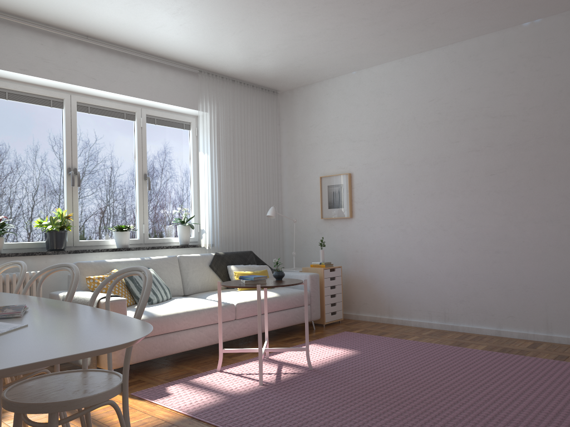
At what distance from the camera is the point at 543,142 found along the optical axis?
4440 mm

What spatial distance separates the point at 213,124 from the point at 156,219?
1.26 meters

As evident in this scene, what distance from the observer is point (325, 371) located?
143 inches

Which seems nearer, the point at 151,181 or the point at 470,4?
the point at 470,4

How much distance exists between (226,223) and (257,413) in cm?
315

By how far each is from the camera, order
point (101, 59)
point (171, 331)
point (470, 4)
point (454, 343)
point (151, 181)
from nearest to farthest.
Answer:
point (171, 331) → point (470, 4) → point (454, 343) → point (101, 59) → point (151, 181)

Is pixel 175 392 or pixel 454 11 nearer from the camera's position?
pixel 175 392

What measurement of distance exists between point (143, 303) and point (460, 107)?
4.14m

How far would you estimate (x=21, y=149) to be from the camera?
4400 millimetres

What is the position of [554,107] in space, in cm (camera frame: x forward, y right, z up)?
(438, 239, 102)

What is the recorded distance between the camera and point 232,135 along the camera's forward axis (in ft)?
19.1

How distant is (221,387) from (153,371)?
2.49ft

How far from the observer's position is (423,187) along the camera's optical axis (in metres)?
5.21

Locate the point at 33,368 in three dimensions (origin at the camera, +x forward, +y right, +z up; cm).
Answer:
(109, -55, -32)

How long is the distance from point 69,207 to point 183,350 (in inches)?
72.3

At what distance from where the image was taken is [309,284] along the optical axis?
17.0 ft

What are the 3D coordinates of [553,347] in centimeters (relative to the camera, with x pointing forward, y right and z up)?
(420, 228, -107)

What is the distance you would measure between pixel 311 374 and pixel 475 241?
7.55 feet

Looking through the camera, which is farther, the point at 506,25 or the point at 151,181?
the point at 151,181

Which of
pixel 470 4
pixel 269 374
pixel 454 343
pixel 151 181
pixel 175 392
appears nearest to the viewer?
pixel 175 392

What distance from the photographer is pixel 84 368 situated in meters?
1.97

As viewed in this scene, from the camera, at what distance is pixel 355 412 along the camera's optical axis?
2.80m

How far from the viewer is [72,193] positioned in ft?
15.4
